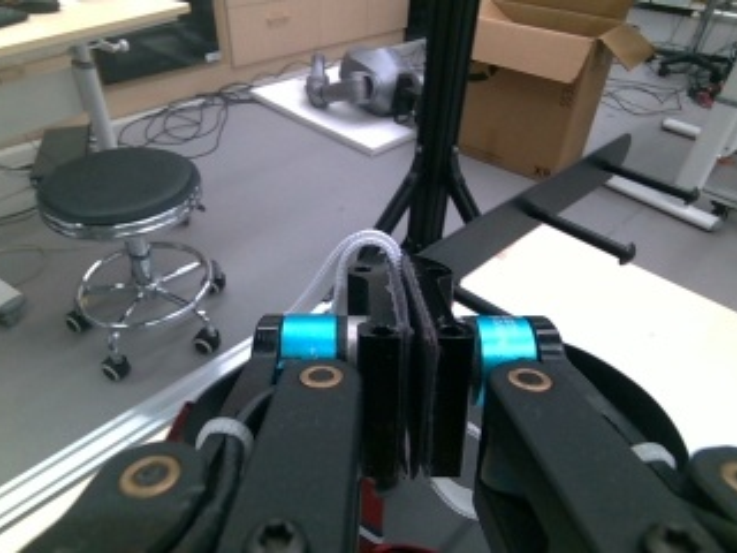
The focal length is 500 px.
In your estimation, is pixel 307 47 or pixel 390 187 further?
pixel 307 47

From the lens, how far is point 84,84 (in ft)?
4.923

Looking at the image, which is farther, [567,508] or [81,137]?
[81,137]

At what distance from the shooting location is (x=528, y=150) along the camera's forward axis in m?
1.933

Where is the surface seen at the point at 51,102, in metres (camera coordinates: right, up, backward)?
(-0.969, 0.533, -1.481)

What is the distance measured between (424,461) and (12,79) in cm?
174.2

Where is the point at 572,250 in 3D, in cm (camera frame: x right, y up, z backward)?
(20.8, 2.7, -52.0)

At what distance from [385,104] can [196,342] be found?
153.3 cm

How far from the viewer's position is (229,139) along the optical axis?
2.185 m

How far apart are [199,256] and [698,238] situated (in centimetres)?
162.0

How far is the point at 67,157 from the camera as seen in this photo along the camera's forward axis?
1.888 m

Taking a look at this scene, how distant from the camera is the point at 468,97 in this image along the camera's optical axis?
197.5cm

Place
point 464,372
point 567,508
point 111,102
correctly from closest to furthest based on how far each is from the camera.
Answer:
point 567,508 → point 464,372 → point 111,102

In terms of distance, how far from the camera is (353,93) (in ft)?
7.653

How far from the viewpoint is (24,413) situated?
1.070m

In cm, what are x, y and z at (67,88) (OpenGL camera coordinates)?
(-93.0, 58.2, -149.9)

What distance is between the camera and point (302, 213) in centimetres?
175.7

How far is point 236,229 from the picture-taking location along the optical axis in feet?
5.451

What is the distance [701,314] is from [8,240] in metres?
1.813

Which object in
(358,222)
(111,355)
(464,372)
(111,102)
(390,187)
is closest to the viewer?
(464,372)

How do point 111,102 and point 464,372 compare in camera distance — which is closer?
point 464,372

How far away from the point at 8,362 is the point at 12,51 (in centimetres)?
71.1

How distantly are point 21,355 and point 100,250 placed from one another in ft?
1.441
